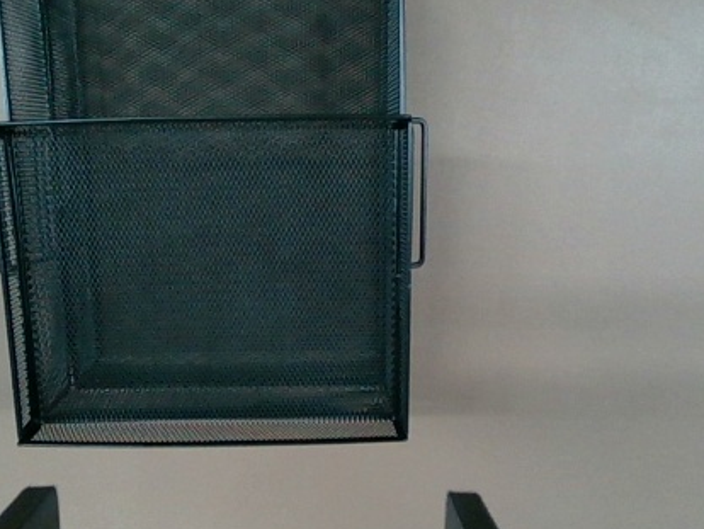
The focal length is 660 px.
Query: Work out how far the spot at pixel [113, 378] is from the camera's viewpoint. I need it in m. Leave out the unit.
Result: 0.526
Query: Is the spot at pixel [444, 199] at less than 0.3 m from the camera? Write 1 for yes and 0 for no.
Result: 0
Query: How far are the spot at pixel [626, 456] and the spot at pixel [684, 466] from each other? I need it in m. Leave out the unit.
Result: 0.053
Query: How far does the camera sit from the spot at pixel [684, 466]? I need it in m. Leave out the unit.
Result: 0.600
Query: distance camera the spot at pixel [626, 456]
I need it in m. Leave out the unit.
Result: 0.595
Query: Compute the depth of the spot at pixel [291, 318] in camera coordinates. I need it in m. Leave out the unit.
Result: 0.544
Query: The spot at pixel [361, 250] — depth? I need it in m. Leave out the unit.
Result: 0.537
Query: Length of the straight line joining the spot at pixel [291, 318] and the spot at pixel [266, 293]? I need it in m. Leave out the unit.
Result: 0.030
